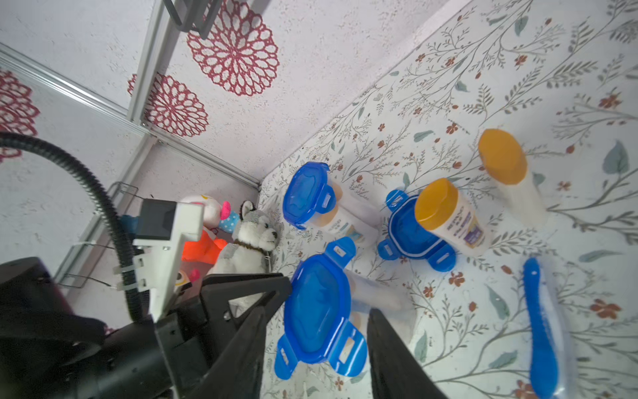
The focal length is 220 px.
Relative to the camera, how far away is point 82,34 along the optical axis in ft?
1.673

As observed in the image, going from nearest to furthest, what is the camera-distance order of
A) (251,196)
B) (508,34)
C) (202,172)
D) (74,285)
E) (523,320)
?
(523,320), (508,34), (74,285), (202,172), (251,196)

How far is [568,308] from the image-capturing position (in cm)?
19.0

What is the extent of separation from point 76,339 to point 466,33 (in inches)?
23.34

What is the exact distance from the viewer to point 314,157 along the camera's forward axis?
62.0 centimetres

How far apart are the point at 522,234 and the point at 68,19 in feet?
2.927

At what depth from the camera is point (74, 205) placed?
0.540m

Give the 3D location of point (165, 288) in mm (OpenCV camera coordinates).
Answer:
(-118, 68, 175)

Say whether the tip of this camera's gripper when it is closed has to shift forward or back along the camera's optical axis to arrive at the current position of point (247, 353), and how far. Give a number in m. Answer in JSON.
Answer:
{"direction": "back", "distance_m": 0.023}

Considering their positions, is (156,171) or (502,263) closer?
(502,263)

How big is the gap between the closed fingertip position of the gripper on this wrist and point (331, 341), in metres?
0.099

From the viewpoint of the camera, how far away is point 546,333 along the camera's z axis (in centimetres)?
18.4

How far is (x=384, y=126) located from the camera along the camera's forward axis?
45.0 cm

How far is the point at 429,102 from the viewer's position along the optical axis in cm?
38.6

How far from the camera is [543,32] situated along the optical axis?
0.290 meters

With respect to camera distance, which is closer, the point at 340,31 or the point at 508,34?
the point at 508,34

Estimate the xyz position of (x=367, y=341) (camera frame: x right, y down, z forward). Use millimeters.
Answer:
(22, 58, 94)

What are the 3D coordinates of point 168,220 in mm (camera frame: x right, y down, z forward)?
(-123, 20, 186)

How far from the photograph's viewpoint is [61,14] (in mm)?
479

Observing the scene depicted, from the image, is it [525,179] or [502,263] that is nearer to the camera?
[525,179]

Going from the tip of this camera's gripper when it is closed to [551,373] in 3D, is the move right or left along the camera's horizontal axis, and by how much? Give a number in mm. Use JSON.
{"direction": "right", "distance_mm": 184}

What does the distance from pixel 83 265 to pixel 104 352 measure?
19.77 inches

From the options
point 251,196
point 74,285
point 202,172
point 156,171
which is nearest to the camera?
point 74,285

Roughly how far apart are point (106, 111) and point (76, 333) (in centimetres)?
73.7

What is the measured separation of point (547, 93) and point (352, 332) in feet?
1.096

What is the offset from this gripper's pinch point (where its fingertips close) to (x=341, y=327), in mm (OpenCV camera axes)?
(19, 46, 81)

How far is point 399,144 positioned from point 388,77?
0.618 feet
